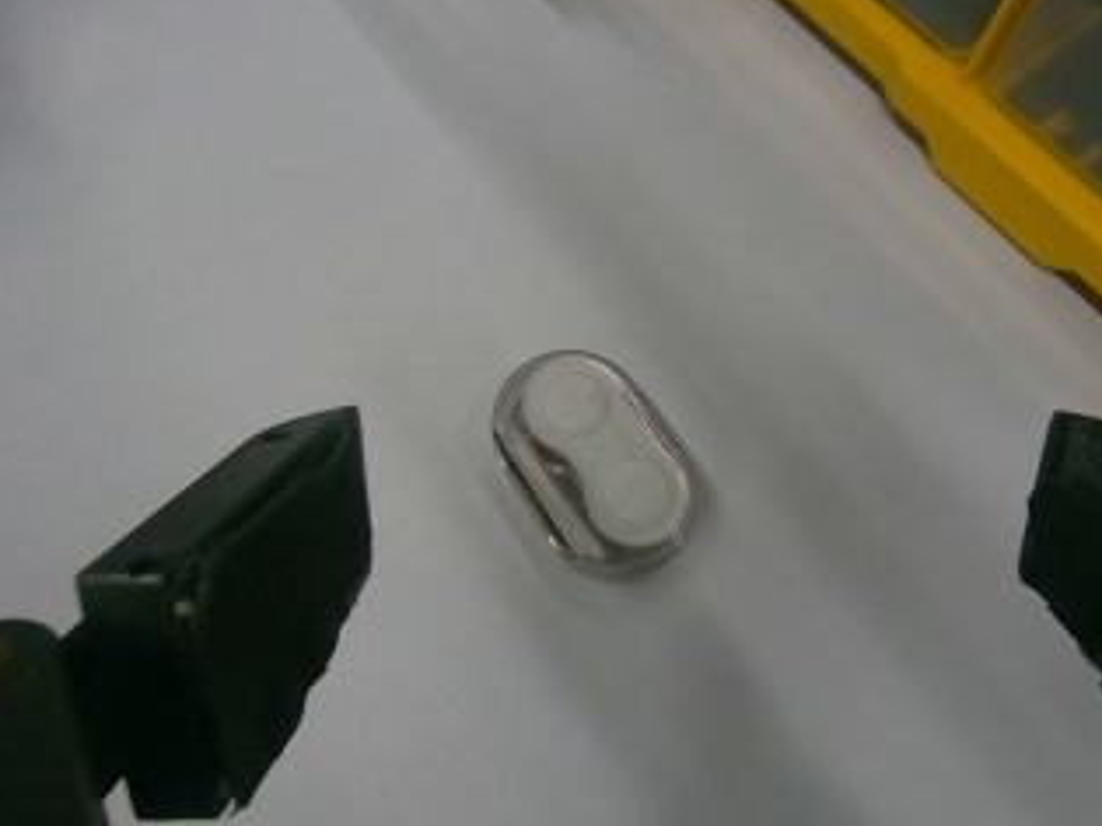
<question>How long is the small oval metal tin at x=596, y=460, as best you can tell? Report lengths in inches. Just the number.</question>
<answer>2.5</answer>
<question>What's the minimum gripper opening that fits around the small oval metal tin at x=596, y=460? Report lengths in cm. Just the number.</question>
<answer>4.2</answer>
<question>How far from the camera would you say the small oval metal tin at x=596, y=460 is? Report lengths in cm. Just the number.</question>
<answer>19.8</answer>
